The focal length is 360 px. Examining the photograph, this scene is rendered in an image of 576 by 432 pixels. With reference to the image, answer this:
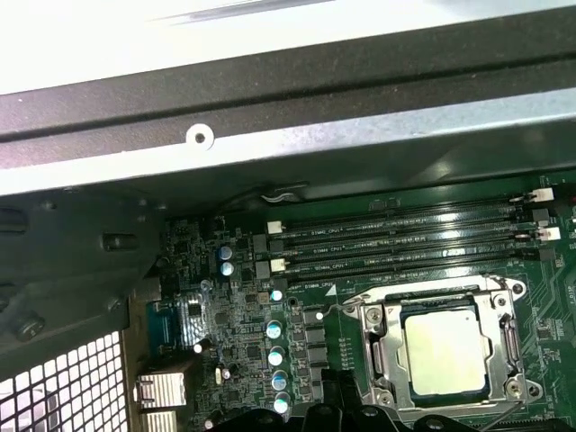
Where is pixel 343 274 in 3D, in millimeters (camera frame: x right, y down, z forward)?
(32, 31, 205)

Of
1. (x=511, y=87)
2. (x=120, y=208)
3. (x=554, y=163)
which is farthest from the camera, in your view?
(x=554, y=163)

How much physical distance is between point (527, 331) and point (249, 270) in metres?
0.160

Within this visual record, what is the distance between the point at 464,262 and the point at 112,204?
180 millimetres

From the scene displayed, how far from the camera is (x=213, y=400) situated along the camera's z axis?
0.207 m

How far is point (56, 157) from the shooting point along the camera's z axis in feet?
0.214

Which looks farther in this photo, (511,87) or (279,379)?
(279,379)

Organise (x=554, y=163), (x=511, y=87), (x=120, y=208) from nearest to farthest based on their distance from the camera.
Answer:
(x=511, y=87) → (x=120, y=208) → (x=554, y=163)

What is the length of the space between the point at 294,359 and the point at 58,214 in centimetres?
14.8

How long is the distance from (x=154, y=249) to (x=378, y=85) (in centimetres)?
13.6

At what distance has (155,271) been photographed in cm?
19.8

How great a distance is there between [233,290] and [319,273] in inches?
2.03

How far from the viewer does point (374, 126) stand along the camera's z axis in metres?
0.061

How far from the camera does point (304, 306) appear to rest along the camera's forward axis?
20.6 centimetres

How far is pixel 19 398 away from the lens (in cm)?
11.7

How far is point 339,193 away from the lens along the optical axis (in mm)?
201

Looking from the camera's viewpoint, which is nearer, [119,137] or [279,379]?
[119,137]

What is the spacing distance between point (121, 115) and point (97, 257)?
76 mm

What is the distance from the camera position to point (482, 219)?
200mm

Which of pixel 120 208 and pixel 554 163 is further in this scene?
pixel 554 163

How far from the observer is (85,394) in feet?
0.487

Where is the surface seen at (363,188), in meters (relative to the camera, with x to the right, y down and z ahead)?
(0.040, -0.017, 0.193)

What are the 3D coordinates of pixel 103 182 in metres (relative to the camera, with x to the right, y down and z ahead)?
(-0.034, -0.007, 0.066)
